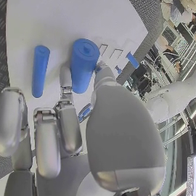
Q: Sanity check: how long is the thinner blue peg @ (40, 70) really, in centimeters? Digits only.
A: 4.8
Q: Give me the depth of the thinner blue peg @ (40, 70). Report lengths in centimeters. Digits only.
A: 8.4
